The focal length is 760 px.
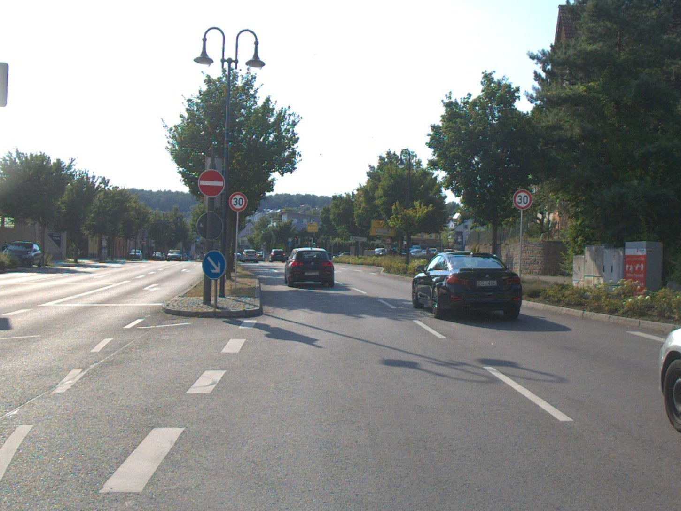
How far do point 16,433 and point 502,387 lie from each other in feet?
16.2

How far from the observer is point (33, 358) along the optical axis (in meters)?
10.1

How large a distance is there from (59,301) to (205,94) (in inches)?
447

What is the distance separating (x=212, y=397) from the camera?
25.1 feet

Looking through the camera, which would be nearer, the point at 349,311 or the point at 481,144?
the point at 349,311

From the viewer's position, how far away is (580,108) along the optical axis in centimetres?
2616

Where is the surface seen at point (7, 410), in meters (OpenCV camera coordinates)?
(-3.01, 1.34, 6.93)

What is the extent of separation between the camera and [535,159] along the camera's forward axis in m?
25.0

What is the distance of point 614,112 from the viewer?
25.4 meters

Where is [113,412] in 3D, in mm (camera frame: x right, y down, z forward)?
(-2031, 1338, 6831)

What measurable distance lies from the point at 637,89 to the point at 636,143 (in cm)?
177

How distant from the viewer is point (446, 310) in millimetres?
15863

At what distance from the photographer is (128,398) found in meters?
7.54

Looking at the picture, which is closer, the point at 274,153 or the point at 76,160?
the point at 274,153

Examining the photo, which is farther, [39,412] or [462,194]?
[462,194]

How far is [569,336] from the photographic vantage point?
13040 millimetres

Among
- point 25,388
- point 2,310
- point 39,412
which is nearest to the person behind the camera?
point 39,412

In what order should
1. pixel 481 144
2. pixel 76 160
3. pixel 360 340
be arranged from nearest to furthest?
pixel 360 340 → pixel 481 144 → pixel 76 160

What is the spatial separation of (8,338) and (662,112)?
21021 mm

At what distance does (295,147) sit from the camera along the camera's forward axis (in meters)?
30.2

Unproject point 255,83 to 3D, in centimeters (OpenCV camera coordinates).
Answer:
(-333, -641, 2965)

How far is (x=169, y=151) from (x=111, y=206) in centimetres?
5062

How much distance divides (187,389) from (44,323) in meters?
7.38
